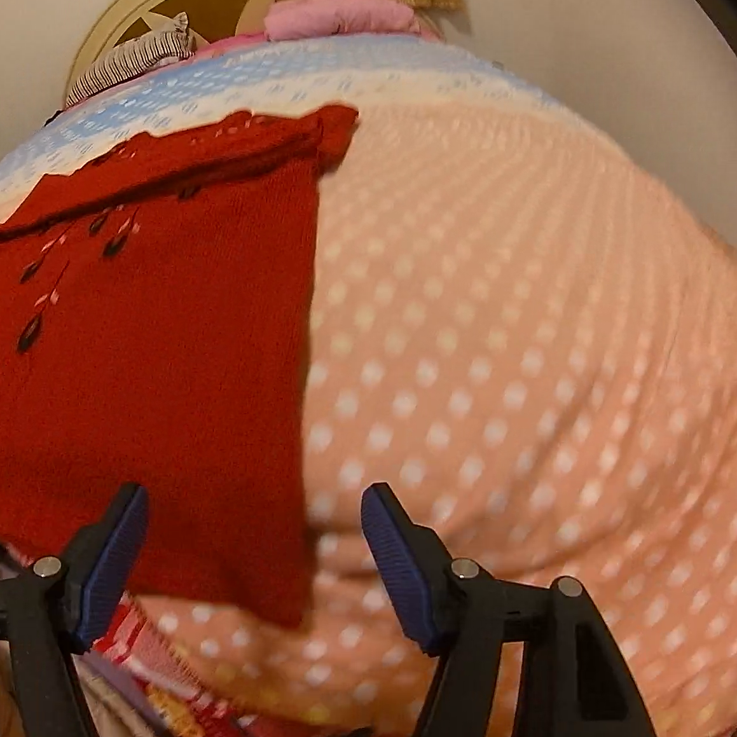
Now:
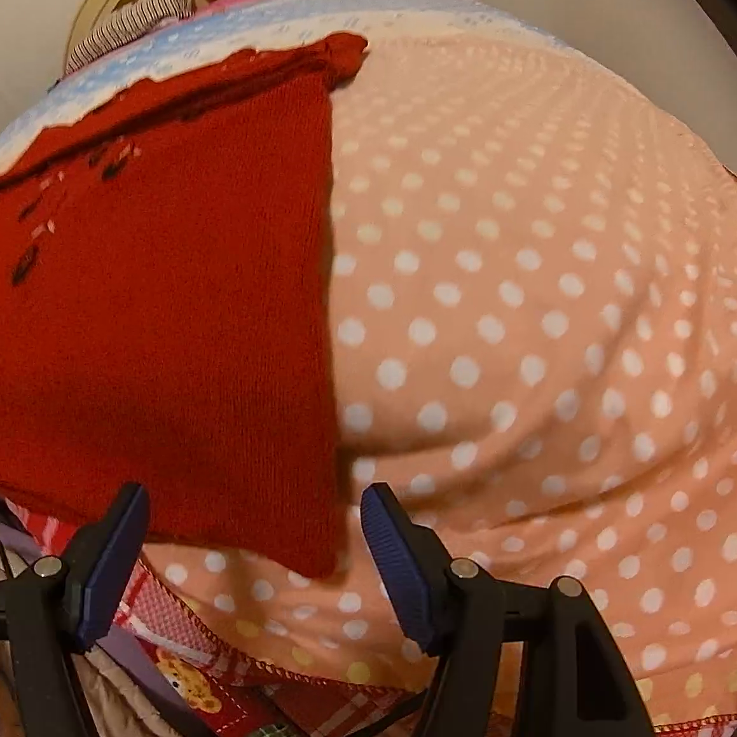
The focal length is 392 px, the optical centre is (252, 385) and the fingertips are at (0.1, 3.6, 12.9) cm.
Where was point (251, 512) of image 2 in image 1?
[232, 575]
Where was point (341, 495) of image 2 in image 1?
[308, 565]
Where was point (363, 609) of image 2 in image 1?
[326, 655]
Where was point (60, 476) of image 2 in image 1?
[64, 535]
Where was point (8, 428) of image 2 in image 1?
[10, 486]
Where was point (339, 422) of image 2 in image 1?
[307, 510]
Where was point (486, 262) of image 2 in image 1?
[443, 372]
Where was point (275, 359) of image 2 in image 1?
[255, 458]
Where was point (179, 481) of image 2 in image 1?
[170, 547]
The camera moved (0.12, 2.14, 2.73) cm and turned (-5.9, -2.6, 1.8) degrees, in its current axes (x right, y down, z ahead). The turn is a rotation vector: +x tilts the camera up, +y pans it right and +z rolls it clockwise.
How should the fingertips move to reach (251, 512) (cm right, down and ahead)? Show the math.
In image 1: (232, 575)
Lens distortion: too large to triangulate
Estimated depth ≈ 13.5 cm
Right of the camera = (x − centre x) × depth / focal length = (251 − 252) × 13.5 / 392 = 0.0 cm
Down from the camera = (y − centre y) × depth / focal length = (512 − 385) × 13.5 / 392 = 4.4 cm
Offset = (right, down, depth) − fingertips = (0.0, 4.4, 13.5) − (0.1, 3.6, 12.9) = (-0.1, 0.8, 0.6) cm
Is that point where the fingertips would close? maybe
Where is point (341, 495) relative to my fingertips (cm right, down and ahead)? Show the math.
In image 1: (308, 565)
Lens distortion: too large to triangulate
Estimated depth ≈ 13.4 cm
Right of the camera ≈ 3.2 cm
Down from the camera ≈ 3.9 cm
Offset = (right, down, depth) − fingertips = (3.2, 3.9, 13.4) − (0.1, 3.6, 12.9) = (3.1, 0.3, 0.5) cm
Is that point where the fingertips would close? maybe
